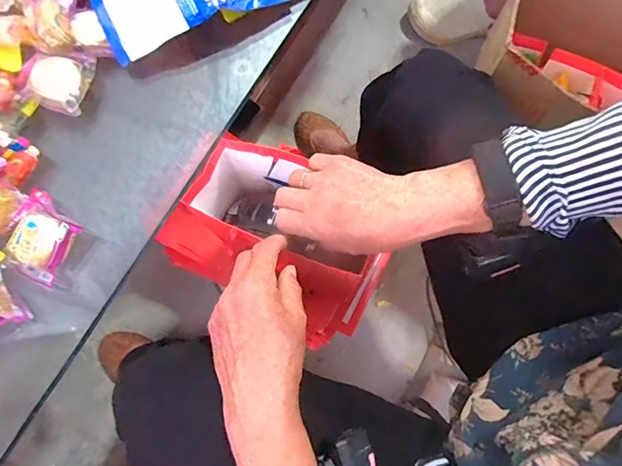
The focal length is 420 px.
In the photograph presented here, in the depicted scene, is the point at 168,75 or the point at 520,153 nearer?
the point at 520,153

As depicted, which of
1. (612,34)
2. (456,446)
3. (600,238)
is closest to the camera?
(456,446)

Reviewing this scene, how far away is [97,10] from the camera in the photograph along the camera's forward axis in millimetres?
392

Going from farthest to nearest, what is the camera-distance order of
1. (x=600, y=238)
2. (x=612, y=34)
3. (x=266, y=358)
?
(x=612, y=34) → (x=600, y=238) → (x=266, y=358)

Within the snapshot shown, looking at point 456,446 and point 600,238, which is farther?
point 600,238

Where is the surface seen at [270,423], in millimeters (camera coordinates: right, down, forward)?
(-27, 127, 281)

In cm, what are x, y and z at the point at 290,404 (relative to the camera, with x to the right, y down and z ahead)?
(-1.4, 11.9, 29.4)

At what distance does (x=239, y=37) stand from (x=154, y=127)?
0.424 ft

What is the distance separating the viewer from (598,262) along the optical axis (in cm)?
40.5

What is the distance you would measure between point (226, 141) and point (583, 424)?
390 mm

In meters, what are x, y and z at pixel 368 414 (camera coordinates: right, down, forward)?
(0.055, 0.174, 0.406)

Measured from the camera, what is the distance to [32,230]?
0.337 m

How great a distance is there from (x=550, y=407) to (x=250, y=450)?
237 millimetres

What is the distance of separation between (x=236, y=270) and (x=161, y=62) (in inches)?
9.27

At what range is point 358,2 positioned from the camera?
3.243 feet

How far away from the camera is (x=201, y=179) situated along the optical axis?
42.8 cm

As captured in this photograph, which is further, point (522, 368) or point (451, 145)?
point (451, 145)

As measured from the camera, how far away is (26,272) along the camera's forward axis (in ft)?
1.120

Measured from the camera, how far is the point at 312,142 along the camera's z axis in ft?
2.786

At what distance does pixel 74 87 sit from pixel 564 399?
487 mm

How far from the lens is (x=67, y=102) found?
37.3 centimetres

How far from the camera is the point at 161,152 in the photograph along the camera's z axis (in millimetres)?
449

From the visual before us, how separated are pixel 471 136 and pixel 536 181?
0.127 m
